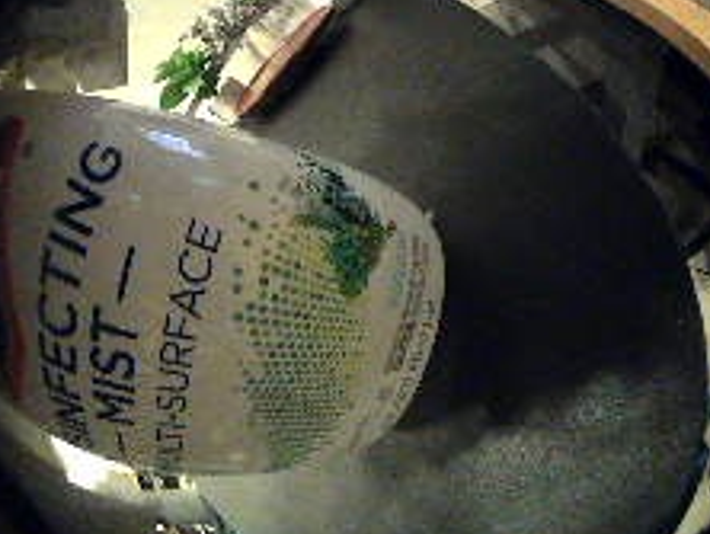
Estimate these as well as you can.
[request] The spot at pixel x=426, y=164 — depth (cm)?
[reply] 10.7 centimeters
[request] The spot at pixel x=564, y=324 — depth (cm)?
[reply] 5.9 centimeters
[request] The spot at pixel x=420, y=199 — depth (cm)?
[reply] 10.6 centimeters
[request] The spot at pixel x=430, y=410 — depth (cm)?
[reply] 8.3 centimeters
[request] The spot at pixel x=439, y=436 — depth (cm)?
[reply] 7.7 centimeters
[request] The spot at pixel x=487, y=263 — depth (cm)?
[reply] 8.0 centimeters
